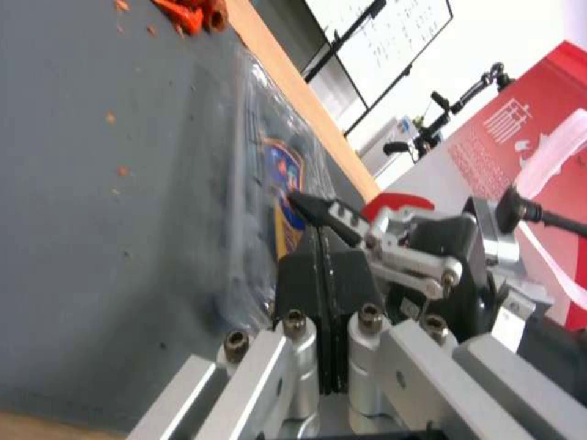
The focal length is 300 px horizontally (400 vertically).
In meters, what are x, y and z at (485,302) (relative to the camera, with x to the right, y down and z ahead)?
(0.100, 0.031, 0.153)

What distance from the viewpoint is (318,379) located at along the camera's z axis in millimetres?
96

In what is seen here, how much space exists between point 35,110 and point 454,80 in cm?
325.0

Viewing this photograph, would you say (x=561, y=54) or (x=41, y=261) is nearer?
(x=41, y=261)

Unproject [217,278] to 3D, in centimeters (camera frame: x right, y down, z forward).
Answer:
(-3.9, 2.2, 15.3)

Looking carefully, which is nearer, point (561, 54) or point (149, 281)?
point (149, 281)

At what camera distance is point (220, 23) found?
304 mm

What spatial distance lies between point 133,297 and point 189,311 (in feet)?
0.08

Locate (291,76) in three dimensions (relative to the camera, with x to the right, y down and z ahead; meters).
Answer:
(-0.004, -0.222, 0.600)

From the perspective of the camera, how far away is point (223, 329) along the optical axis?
141mm

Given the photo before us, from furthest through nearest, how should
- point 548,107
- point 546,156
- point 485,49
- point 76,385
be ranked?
point 485,49 → point 548,107 → point 546,156 → point 76,385

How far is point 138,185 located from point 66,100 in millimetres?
39

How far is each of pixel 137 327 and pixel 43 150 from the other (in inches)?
2.40

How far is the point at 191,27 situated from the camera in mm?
259

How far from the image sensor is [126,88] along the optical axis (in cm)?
16.4

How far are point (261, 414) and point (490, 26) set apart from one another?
129.56 inches

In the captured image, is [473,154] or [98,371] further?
[473,154]

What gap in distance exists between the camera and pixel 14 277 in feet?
0.28

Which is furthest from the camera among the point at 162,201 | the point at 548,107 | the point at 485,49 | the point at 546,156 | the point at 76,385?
the point at 485,49

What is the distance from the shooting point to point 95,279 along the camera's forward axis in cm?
10.3

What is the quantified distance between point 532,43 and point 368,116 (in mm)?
1478

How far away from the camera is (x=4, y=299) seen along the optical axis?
81mm

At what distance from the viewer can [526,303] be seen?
14.7 centimetres
